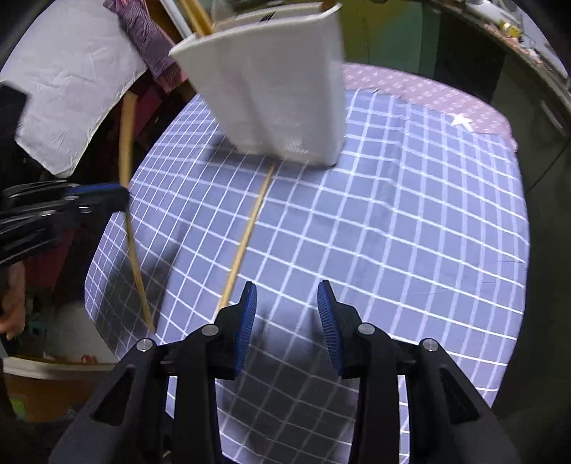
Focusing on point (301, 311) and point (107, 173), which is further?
point (107, 173)

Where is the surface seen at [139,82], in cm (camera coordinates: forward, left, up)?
(83.5, 83.9, 88.7)

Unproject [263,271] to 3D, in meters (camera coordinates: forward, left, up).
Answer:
(0.199, 0.018, -0.033)

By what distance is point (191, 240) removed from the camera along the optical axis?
23.3 cm

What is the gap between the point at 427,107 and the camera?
8.72 inches

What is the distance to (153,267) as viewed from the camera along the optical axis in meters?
0.23

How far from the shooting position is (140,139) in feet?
3.42

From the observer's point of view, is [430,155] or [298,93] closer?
[298,93]

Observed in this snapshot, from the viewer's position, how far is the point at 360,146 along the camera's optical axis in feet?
0.73

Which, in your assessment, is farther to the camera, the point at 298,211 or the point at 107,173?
the point at 107,173

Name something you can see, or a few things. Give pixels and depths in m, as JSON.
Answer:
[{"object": "white utensil holder", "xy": [275, 89], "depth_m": 0.144}, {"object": "tablecloth", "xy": [410, 214], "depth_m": 0.182}]

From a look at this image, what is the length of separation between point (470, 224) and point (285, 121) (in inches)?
8.16

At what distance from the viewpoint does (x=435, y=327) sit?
142 mm

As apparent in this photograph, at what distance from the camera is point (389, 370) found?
55 millimetres

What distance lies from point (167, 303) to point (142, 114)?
133.1 centimetres

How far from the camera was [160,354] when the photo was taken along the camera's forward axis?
6.1cm

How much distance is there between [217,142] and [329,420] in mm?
351

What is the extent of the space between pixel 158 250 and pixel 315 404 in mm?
241
